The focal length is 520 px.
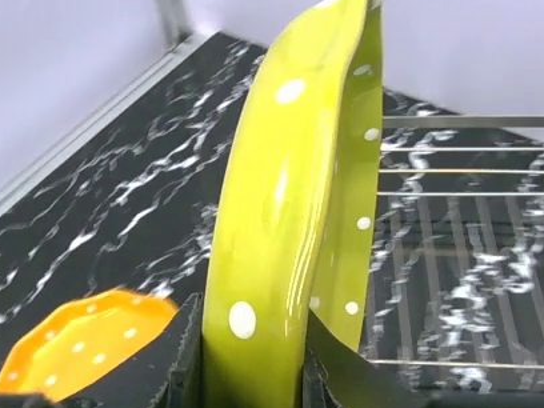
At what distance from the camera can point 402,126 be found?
2.126ft

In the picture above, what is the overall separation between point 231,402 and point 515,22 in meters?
0.57

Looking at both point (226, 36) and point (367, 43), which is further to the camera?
point (226, 36)

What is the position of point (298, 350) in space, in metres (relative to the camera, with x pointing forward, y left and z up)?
(0.097, -0.005, -0.028)

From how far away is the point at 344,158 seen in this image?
187 millimetres

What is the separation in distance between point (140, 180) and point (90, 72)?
225 mm

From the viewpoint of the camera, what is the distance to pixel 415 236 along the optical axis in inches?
21.85

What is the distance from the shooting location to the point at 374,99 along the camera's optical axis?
7.28 inches

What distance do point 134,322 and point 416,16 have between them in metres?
0.46

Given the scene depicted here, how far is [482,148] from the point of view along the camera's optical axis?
2.068 ft

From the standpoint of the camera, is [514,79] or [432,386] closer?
[432,386]

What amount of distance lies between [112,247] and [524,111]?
49.7cm

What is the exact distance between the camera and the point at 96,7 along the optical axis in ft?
2.34

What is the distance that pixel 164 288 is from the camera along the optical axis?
0.53 metres

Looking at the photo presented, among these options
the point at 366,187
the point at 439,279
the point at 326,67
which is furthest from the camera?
the point at 439,279

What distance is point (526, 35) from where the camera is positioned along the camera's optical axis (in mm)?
563

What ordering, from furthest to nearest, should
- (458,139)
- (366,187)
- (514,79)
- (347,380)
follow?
(458,139) → (514,79) → (366,187) → (347,380)

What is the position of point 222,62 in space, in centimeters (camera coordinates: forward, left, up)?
(77.2, 7.3, 20.5)

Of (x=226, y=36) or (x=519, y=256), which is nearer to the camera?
(x=519, y=256)

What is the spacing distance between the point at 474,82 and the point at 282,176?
1.960 feet

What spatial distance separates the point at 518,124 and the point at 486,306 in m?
0.25

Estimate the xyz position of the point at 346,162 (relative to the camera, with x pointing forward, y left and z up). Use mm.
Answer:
(187, -26, 15)

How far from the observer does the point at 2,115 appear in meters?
0.66
